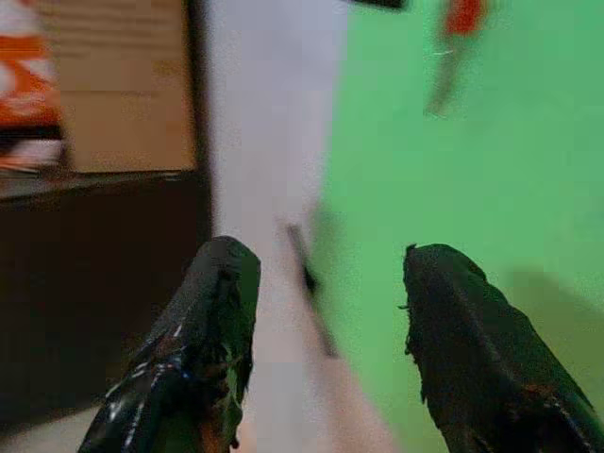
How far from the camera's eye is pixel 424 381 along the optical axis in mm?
86

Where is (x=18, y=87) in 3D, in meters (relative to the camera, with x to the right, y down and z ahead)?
(-0.449, -0.214, 0.599)

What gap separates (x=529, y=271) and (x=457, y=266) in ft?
0.272

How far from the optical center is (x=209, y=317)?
65mm

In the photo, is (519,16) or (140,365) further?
(519,16)

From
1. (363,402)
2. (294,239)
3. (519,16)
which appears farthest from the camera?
(294,239)

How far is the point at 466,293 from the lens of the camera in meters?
0.073

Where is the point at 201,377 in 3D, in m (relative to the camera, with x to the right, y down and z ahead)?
(-0.016, 0.025, 0.061)

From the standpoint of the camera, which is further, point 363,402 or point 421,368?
point 363,402

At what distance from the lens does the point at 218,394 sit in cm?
6.5

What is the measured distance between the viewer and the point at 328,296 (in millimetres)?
312

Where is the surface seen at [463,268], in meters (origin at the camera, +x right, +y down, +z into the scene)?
(0.035, 0.010, 0.083)

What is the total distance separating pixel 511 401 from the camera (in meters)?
0.058

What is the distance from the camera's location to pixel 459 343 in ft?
0.230

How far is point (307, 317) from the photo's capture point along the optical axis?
36.1 centimetres

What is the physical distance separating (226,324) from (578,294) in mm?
126

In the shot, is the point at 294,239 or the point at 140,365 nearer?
the point at 140,365

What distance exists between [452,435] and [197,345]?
0.170 ft

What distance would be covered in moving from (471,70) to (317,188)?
0.522 feet

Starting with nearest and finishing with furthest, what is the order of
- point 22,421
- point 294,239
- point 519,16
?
point 519,16
point 294,239
point 22,421

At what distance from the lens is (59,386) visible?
0.796 metres

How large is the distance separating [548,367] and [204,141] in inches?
22.89
